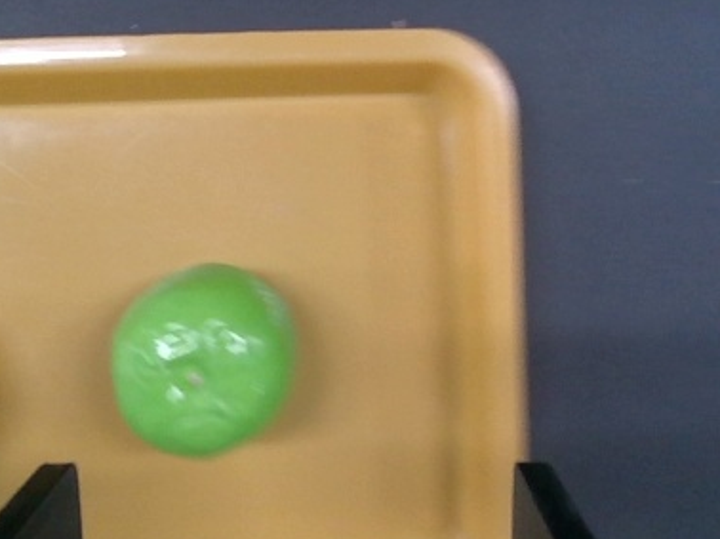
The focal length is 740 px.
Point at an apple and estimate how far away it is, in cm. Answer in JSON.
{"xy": [206, 359], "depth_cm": 27.9}
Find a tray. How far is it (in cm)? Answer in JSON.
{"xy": [286, 151], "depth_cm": 33.9}
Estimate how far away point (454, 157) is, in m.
0.339
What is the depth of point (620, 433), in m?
0.360
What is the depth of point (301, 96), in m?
0.338
